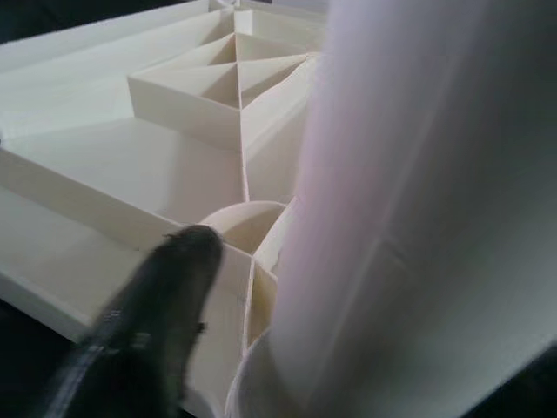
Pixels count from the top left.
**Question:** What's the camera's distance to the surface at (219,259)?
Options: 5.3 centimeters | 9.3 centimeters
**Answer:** 9.3 centimeters

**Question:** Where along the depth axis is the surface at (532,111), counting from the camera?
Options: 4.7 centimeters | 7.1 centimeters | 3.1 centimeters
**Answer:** 4.7 centimeters

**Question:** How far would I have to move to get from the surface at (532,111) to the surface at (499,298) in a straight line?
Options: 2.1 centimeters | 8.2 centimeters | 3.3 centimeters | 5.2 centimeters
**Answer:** 3.3 centimeters

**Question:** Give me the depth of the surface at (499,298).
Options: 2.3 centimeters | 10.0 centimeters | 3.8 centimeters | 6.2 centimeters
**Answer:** 6.2 centimeters

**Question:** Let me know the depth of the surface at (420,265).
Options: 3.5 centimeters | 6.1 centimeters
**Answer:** 6.1 centimeters

